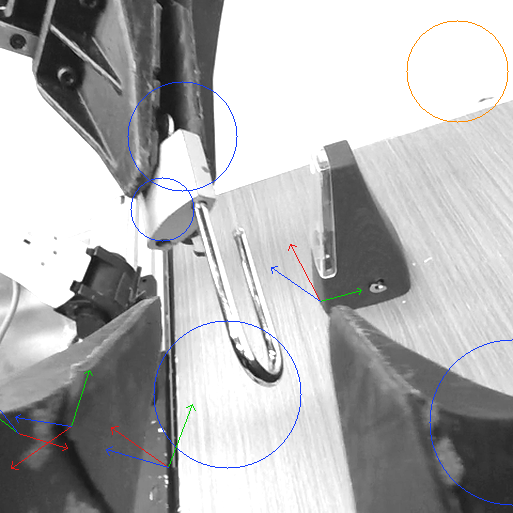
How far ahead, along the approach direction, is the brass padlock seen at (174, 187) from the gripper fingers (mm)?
21 millimeters
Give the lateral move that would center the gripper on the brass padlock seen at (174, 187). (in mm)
left: 19 millimeters
